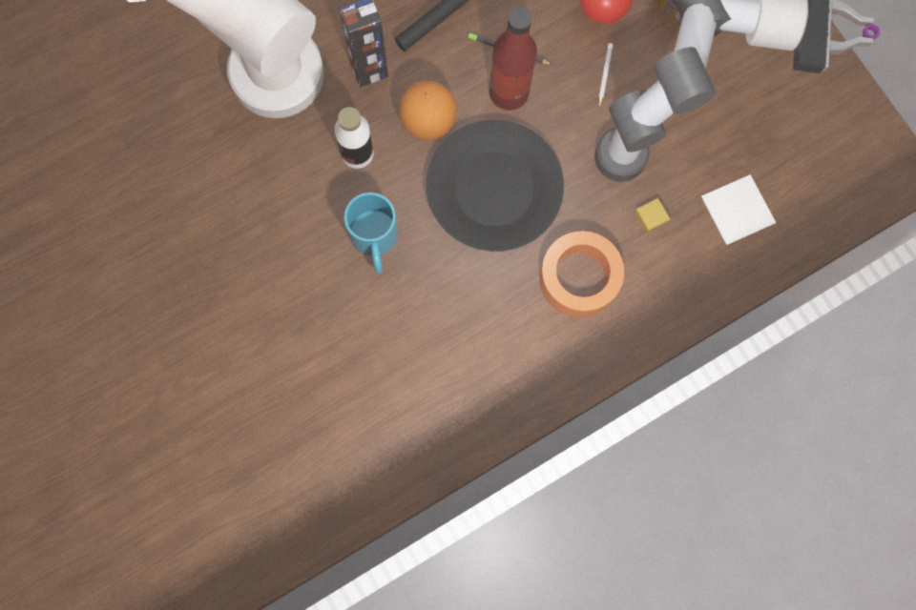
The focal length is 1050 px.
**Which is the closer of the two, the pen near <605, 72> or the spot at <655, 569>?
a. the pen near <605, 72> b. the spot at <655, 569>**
a. the pen near <605, 72>

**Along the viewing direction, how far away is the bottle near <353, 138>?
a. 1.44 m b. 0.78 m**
a. 1.44 m

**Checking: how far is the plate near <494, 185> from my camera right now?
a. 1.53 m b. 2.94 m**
a. 1.53 m

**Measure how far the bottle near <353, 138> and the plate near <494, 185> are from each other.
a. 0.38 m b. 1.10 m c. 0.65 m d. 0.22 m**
d. 0.22 m

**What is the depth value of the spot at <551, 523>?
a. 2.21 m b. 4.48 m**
a. 2.21 m

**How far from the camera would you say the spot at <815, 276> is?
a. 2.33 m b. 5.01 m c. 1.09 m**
a. 2.33 m

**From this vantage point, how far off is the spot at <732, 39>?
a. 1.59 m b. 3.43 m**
a. 1.59 m

